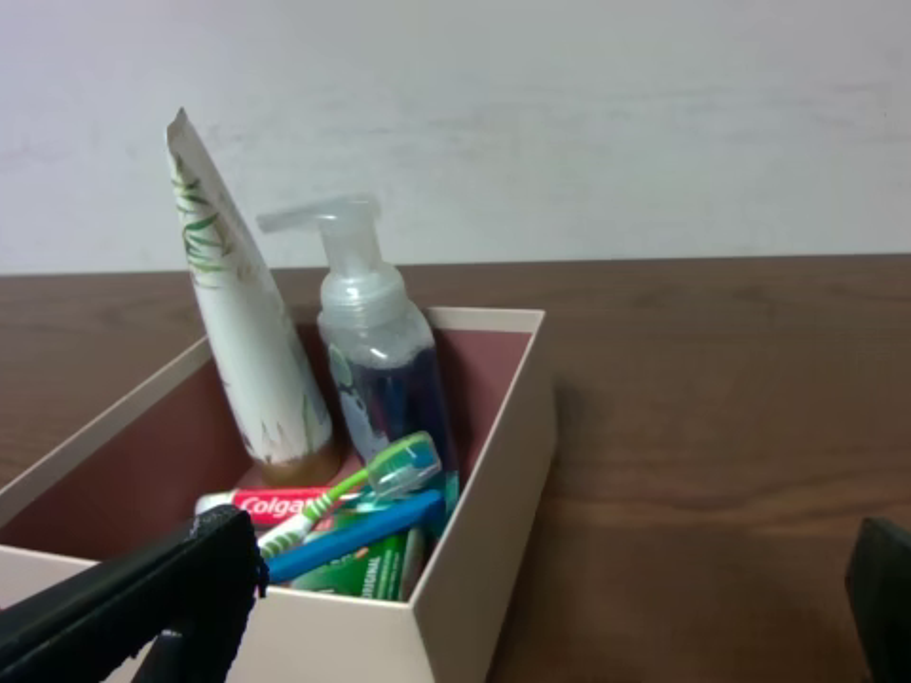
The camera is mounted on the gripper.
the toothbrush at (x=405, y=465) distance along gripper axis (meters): 0.177
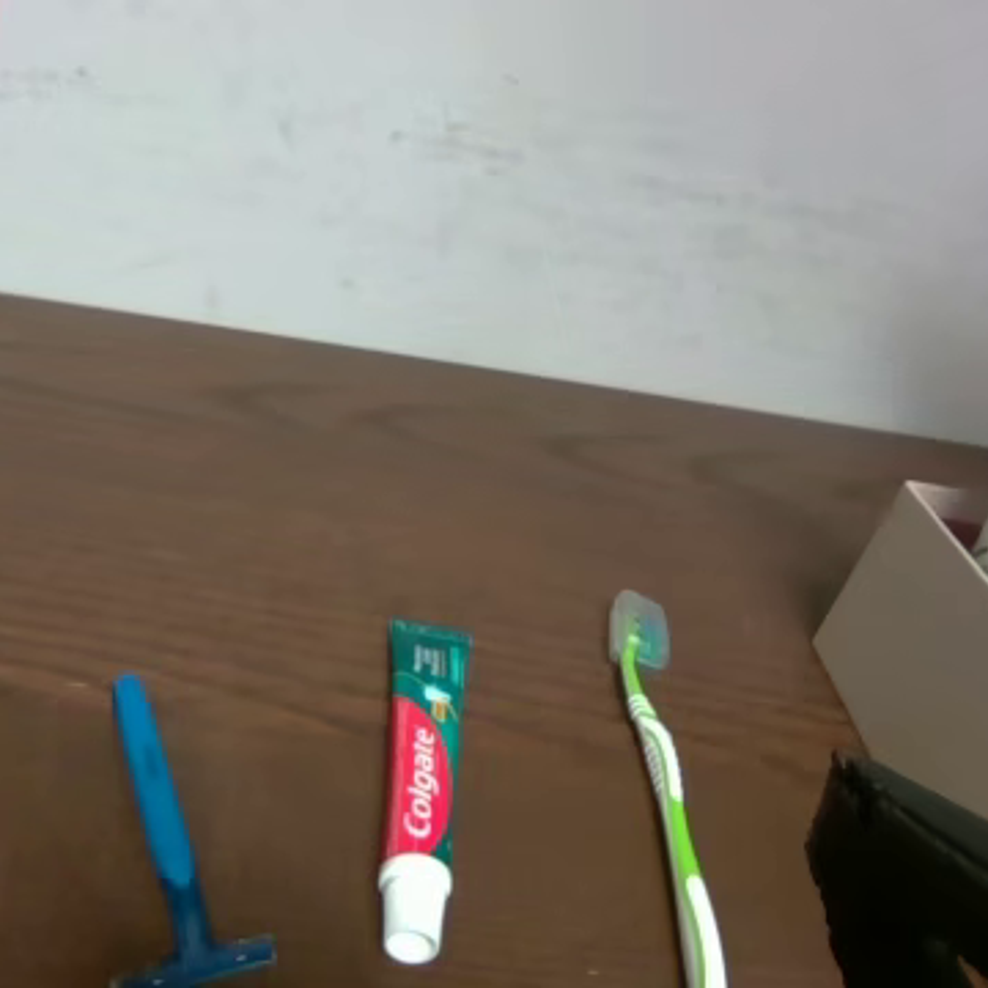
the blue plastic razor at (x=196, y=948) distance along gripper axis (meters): 0.093
